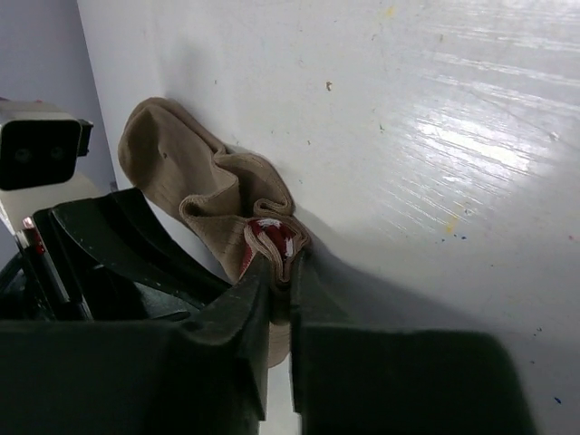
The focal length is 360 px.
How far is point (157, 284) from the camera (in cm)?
17.4
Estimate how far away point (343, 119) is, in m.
0.112
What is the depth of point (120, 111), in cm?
39.8
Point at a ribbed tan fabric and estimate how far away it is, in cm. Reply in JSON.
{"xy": [166, 140], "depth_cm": 22.0}
